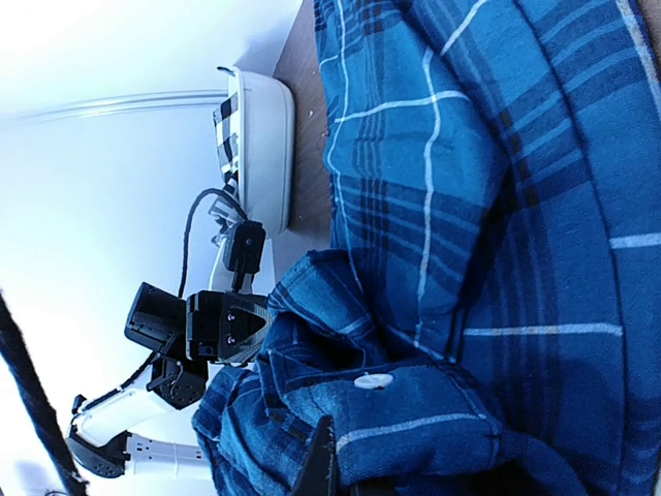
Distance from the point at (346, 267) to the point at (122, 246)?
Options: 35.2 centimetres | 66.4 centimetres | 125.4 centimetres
66.4 centimetres

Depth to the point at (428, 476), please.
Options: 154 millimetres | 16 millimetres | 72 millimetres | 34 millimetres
72 millimetres

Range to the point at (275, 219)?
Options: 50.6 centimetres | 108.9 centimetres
50.6 centimetres

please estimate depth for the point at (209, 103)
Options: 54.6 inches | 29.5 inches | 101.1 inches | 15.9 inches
29.5 inches

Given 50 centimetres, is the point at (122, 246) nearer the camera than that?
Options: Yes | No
No

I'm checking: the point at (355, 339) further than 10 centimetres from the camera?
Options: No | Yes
Yes

